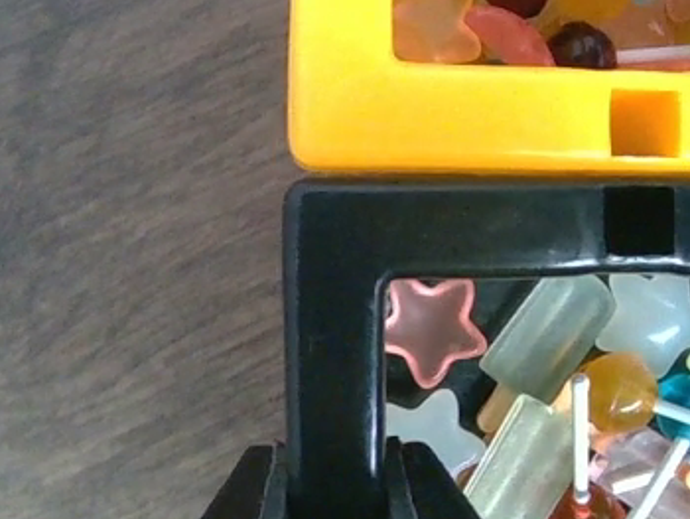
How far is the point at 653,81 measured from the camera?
78mm

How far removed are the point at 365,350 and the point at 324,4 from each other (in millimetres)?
36

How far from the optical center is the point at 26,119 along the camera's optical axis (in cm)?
15.4

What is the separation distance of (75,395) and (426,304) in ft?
0.242

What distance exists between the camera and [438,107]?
3.09 inches

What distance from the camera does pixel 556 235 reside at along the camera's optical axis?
0.256 feet

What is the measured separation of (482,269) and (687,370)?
0.080 metres

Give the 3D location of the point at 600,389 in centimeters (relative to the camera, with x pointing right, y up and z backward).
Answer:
(4.5, -2.3, -13.7)

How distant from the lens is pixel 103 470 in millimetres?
156

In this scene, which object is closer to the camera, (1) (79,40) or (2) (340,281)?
(2) (340,281)

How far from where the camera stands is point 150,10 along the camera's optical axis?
154 millimetres

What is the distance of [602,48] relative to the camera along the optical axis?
136 mm

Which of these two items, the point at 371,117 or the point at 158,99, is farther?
the point at 158,99

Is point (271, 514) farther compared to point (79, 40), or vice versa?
point (79, 40)

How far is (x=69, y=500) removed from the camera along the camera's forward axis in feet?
0.513

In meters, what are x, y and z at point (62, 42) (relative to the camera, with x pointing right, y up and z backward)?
(-0.058, 0.044, -0.154)

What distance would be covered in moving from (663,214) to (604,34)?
0.241ft

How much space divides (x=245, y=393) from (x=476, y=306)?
5.1 centimetres

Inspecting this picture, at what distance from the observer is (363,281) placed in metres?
0.078

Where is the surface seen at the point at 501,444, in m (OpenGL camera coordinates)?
(0.027, -0.032, -0.137)

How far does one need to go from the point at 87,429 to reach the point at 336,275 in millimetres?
98
